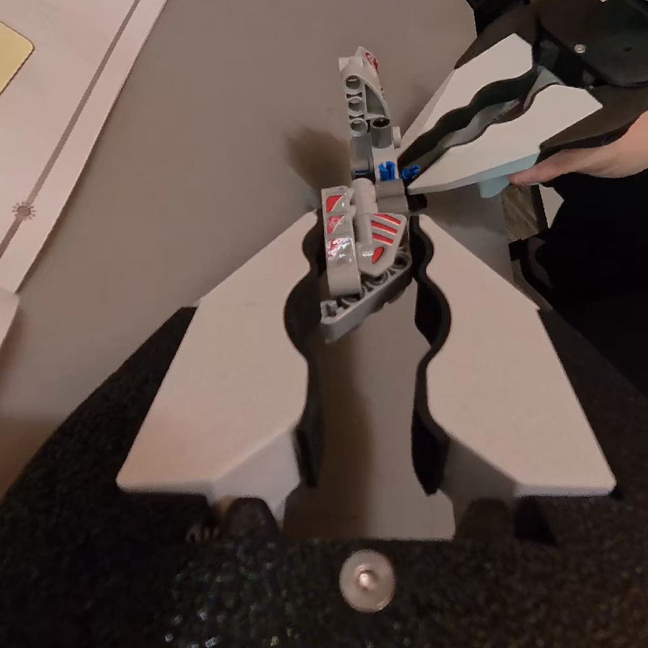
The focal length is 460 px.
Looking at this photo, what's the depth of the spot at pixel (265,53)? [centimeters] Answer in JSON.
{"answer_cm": 19.4}
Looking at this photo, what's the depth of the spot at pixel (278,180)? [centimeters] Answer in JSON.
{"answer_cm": 17.8}
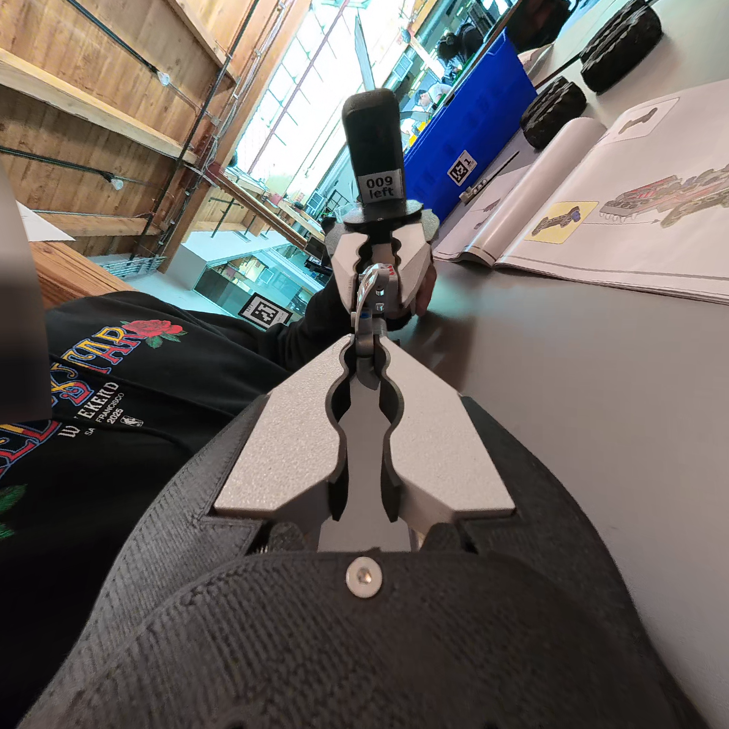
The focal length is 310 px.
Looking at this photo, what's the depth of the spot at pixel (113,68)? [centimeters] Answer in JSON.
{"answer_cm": 289.4}
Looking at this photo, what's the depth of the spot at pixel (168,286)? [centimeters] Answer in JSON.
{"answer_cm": 460.0}
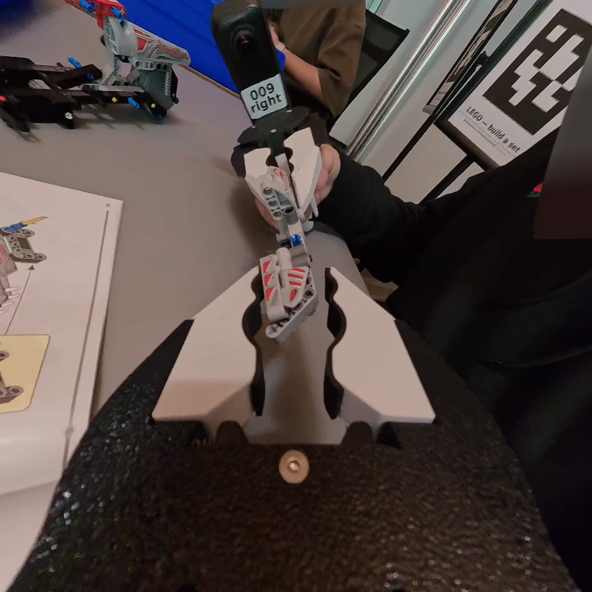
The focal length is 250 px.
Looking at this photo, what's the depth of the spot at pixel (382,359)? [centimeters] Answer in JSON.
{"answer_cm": 7.9}
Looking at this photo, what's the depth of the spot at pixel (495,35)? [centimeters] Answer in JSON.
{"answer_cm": 226.1}
